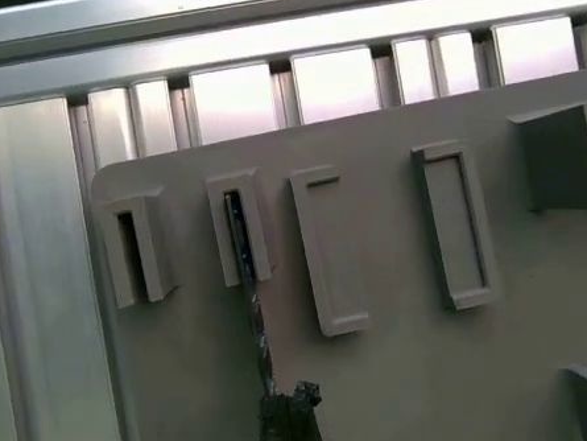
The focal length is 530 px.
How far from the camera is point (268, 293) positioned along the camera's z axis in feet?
0.643

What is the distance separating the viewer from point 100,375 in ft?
0.647

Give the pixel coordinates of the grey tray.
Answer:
[425, 399]

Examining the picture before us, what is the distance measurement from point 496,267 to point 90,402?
0.162 metres

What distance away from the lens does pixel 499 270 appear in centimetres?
20.2

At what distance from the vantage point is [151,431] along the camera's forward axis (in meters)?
0.196

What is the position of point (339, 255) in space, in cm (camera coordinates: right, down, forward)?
(1.6, 1.2, 18.7)

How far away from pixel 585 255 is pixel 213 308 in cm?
14.1

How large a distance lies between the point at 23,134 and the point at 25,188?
0.021m

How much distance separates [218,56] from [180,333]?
4.17 inches

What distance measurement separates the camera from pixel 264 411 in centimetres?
16.2

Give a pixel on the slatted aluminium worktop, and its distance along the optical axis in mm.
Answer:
[29,267], 194 mm

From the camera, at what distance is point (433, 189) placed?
190 millimetres

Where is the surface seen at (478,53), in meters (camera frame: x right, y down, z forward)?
(0.073, -0.066, 0.209)

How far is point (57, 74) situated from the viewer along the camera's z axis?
0.627ft

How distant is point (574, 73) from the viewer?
0.204 metres

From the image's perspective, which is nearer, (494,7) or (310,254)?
(310,254)
